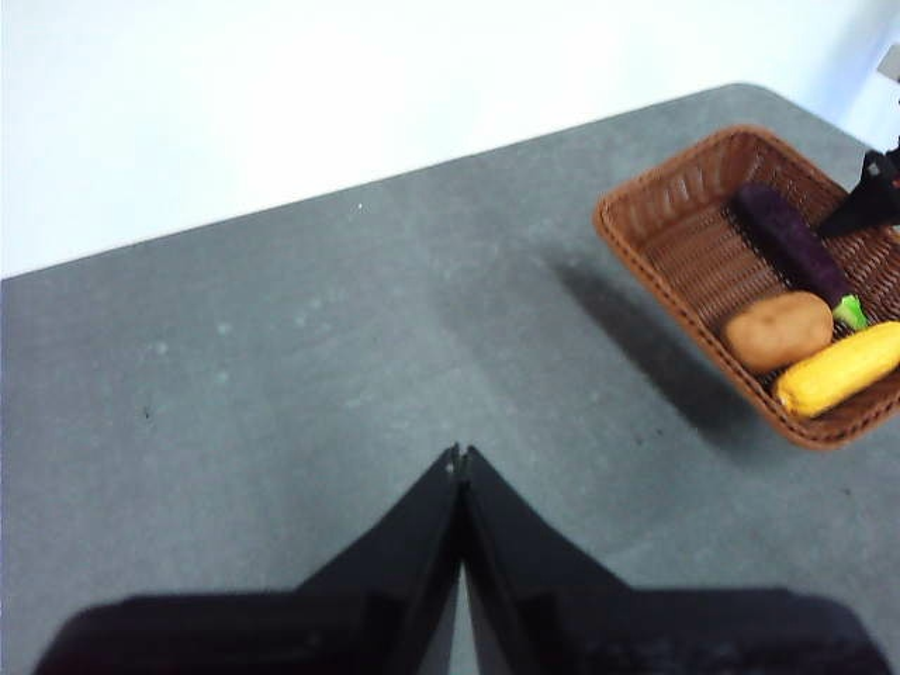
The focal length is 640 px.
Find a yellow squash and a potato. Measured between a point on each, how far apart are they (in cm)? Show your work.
Yellow squash: at (826, 378), depth ~ 50.1 cm
Potato: at (782, 329), depth ~ 53.4 cm
Difference across the image ~ 4.3 cm
Depth difference = 53.4 - 50.1 = 3.3 cm
Total distance = sqrt(difference across the image**2 + depth difference**2) = sqrt(4.3**2 + 3.3**2) = 5.4 cm
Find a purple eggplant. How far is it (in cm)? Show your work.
Location: (774, 224)
Edge pixels: (738, 191), (867, 319)
Apparent size = sqrt((867 - 738)**2 + (319 - 191)**2) = 182 px
True size ~ 16.7 cm
Depth = focal length * true size / apparent size = 640 * 16.7 / 182 = 58.7 cm
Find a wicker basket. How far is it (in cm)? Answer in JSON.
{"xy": [667, 221], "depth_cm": 64.4}
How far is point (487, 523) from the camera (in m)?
0.10
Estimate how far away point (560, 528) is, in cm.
54.0
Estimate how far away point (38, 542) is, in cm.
53.2
